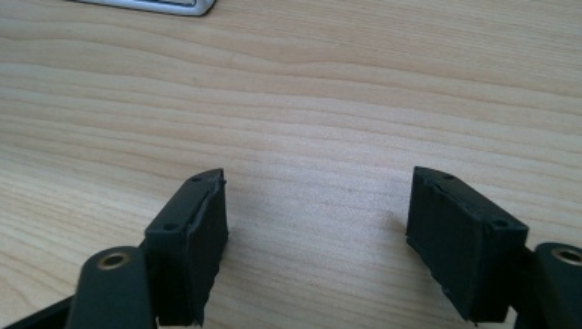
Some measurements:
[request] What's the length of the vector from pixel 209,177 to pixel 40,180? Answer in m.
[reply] 0.076
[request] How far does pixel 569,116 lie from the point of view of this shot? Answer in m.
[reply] 0.134
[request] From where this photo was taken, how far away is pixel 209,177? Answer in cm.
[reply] 8.7
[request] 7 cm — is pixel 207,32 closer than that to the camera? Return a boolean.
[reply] false
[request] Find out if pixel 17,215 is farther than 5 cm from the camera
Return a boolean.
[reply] true
